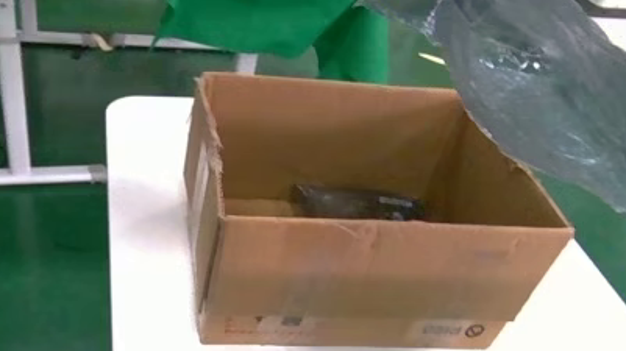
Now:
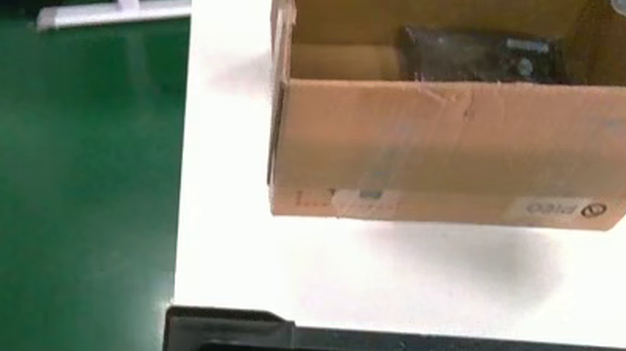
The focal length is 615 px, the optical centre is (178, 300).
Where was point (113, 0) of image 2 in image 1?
[5, 166]
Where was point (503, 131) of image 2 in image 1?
[403, 261]
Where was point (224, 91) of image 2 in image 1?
[143, 236]
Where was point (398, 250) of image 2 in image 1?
out of view
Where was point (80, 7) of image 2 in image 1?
out of view
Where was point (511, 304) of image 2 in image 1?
out of view
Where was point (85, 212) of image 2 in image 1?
out of view
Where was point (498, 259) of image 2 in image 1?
out of view
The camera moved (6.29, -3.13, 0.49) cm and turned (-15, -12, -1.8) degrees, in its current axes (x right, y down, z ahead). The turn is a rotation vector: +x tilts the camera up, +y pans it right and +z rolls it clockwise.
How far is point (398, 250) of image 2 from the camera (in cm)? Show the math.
Match in image 1: out of view, so can't triangulate
Depth ≈ 55.6 cm
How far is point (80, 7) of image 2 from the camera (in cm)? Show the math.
Match in image 1: out of view, so can't triangulate
Depth ≈ 172.3 cm
